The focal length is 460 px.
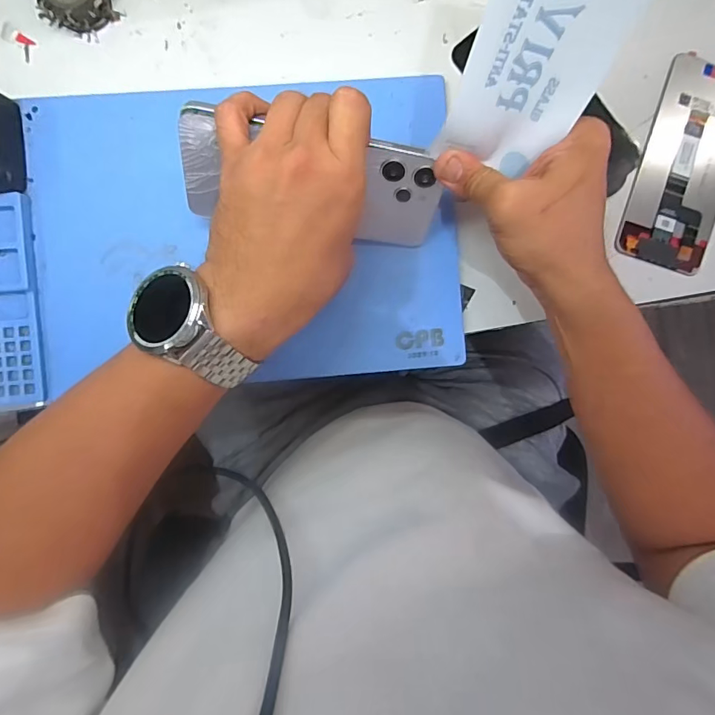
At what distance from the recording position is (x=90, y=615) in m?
0.274

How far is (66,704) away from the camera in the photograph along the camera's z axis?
23.8 cm

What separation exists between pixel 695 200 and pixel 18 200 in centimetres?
50.8

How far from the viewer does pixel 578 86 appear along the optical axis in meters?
0.232

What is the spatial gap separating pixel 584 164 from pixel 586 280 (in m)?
0.064

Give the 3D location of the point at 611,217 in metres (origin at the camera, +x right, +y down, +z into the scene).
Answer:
(0.201, -0.112, 0.350)

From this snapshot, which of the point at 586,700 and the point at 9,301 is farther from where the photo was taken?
the point at 9,301

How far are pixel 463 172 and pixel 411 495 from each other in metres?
0.222

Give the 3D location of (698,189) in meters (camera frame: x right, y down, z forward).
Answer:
(0.269, -0.133, 0.344)

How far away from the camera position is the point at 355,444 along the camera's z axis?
1.315 ft

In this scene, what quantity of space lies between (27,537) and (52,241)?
0.687 ft

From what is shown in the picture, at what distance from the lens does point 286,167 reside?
23.5 cm

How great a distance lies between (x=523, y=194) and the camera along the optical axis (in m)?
0.240

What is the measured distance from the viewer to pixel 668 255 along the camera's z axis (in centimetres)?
34.6

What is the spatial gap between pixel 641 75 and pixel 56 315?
0.485 metres

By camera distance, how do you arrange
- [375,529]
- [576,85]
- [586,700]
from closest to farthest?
[586,700] → [576,85] → [375,529]

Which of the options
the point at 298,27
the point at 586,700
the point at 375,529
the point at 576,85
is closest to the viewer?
the point at 586,700

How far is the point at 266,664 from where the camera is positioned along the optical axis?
0.222 metres

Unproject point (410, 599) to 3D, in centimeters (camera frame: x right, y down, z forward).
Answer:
(3.0, 13.1, 26.1)

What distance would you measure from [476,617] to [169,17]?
1.475ft

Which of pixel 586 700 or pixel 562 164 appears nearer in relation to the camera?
pixel 586 700

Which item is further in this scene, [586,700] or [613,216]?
[613,216]

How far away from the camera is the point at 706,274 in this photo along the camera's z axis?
1.160ft
